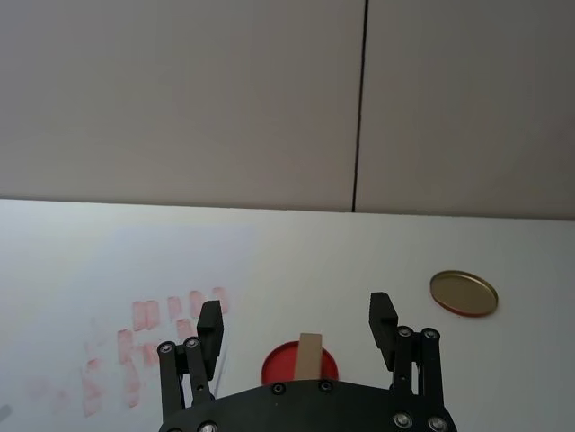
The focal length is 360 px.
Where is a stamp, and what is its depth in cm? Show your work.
Position in the image: (310, 354)
Endpoints: (297, 356), (320, 357)
Apparent size = √((320 − 297)² + (357 − 356)²) = 23 px
Real size ≈ 1.9 cm
Depth = focal length × real size / apparent size = 360 × 1.9 / 23 = 29.7 cm
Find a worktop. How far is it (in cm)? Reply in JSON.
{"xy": [404, 253], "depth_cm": 45.3}
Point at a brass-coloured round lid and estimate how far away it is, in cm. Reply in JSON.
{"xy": [463, 292], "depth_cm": 39.1}
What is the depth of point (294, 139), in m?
0.49
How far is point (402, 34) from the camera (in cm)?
40.3
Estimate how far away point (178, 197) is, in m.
0.56
